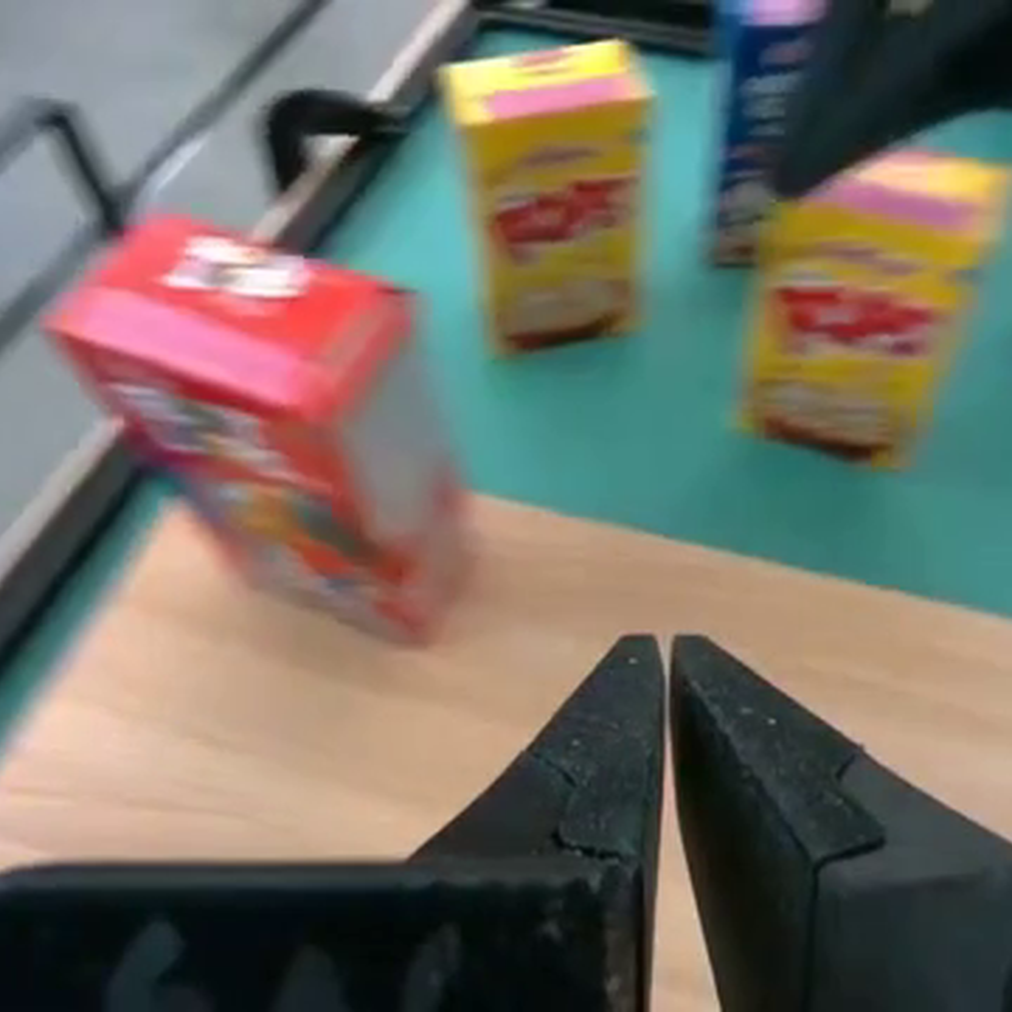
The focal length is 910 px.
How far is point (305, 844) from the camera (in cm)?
25.6
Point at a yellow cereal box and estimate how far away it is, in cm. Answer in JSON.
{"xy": [546, 108], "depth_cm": 33.1}
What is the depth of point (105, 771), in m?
0.269
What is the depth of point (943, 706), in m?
0.278
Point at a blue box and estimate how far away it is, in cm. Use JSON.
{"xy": [757, 74], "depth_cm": 38.0}
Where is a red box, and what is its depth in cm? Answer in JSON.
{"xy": [240, 347], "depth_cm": 19.4}
